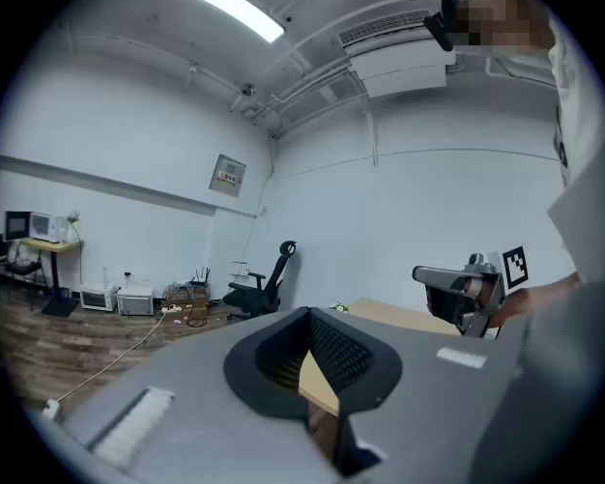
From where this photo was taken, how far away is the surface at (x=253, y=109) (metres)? That's 1.66 m.
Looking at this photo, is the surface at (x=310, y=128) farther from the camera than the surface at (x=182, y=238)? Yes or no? yes
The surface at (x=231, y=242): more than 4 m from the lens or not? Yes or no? no
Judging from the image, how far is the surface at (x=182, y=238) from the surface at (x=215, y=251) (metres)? I get 0.48 m.
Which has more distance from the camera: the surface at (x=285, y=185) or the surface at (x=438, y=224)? The farther one is the surface at (x=285, y=185).
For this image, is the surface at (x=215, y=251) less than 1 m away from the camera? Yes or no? no
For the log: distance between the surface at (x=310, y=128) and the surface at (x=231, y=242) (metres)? approx 2.07 m
